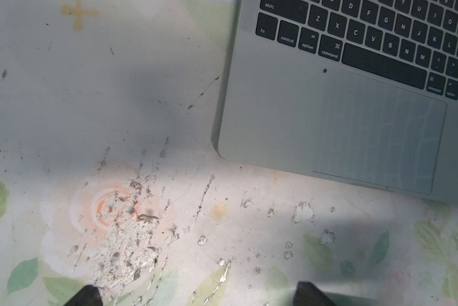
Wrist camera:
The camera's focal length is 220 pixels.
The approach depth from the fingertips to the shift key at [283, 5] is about 14.6 centimetres.
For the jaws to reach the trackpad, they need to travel 16.6 centimetres right, 2.4 centimetres up and 13.1 centimetres forward.
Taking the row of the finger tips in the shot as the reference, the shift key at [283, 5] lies above it.
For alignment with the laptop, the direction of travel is right.
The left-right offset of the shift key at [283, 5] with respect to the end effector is 6.7 centimetres right.
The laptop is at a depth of 19.6 centimetres.
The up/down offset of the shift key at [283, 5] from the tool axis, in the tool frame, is 11.0 centimetres up.
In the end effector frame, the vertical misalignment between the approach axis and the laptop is 6.5 centimetres up.
